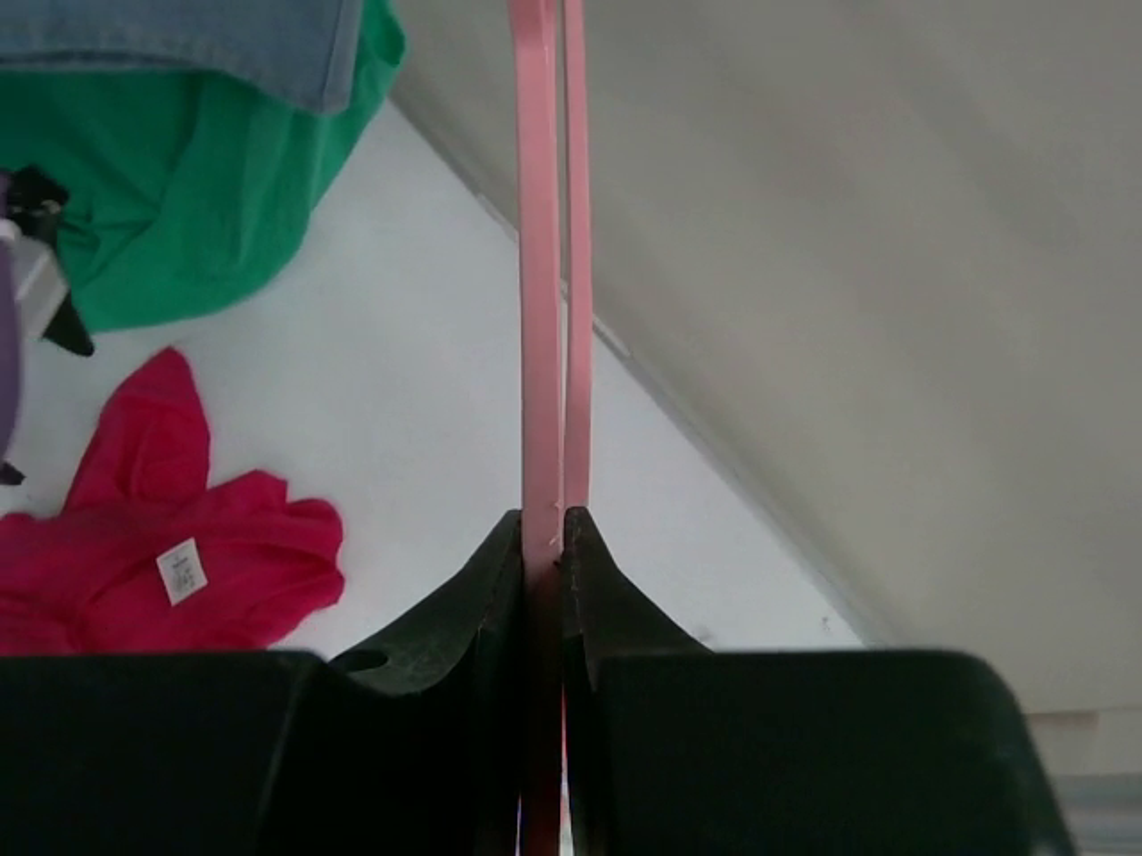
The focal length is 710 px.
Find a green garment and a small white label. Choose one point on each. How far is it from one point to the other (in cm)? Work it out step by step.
Green garment: pixel (197, 177), depth ≈ 53.3 cm
Small white label: pixel (181, 566), depth ≈ 42.2 cm
Difference in the image plane ≈ 28.0 cm
Depth difference = 53.3 − 42.2 = 11.1 cm
Straight-line distance = √(difference in the image plane² + depth difference²) = √(28.0² + 11.1²) = 30.1 cm
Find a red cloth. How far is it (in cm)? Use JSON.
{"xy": [81, 580], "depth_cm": 40.5}
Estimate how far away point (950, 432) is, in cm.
59.8
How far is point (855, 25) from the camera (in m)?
0.479
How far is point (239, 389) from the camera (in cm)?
55.5
